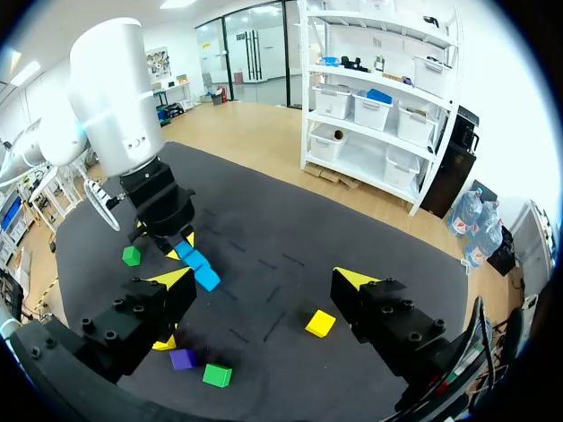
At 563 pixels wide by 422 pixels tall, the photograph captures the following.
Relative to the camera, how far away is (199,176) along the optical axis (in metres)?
0.513

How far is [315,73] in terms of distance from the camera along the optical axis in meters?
1.298

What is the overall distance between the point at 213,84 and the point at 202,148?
2307mm

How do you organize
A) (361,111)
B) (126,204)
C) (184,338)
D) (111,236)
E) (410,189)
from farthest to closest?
(410,189) → (361,111) → (126,204) → (111,236) → (184,338)

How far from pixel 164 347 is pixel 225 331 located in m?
0.103

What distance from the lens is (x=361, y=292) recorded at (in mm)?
75

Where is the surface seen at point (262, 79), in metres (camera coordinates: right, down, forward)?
(-0.313, -2.350, 2.783)

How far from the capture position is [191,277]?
0.096 meters

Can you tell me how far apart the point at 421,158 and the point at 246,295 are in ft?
5.243

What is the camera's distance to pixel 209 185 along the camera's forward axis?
48.1 cm

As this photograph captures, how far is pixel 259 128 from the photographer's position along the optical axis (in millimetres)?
2317

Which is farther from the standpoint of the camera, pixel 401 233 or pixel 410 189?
pixel 410 189

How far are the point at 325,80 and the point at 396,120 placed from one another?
72.9cm

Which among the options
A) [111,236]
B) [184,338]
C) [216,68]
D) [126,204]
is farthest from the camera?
[216,68]

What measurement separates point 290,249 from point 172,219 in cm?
21.3

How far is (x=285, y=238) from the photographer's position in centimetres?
36.3

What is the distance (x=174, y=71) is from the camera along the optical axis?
247.2 centimetres

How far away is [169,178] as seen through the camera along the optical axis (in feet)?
0.684

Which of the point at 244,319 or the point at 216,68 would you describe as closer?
the point at 244,319

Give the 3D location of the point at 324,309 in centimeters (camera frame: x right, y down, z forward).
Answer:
(6.8, 15.5, 26.5)

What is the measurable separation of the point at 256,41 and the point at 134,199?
3.578 m

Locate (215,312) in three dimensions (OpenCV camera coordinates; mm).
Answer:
(-103, 164, 261)

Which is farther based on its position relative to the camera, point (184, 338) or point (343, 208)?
point (343, 208)
